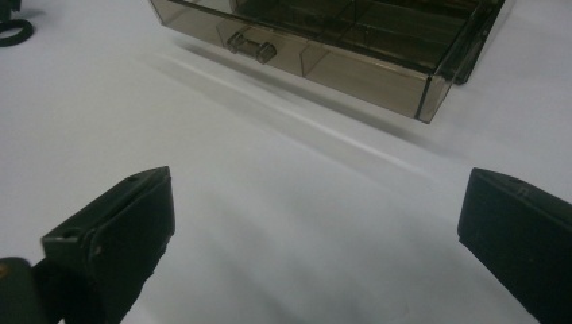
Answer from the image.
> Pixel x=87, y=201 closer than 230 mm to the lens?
yes
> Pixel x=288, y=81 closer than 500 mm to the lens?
yes
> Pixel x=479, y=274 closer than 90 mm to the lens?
no
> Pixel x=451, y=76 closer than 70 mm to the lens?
no
